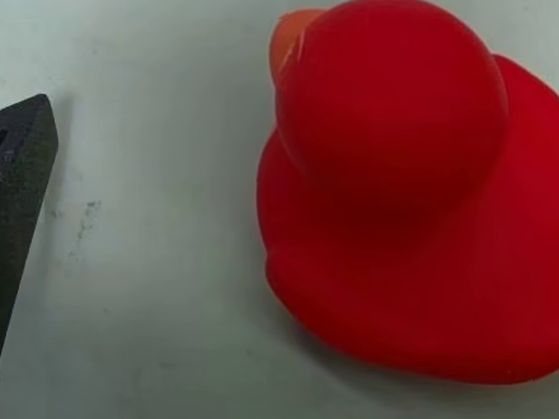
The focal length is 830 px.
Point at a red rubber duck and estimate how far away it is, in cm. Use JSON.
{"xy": [437, 222], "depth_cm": 9.9}
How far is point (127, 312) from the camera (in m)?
0.125
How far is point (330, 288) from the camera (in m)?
0.103
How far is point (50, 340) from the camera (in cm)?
12.4
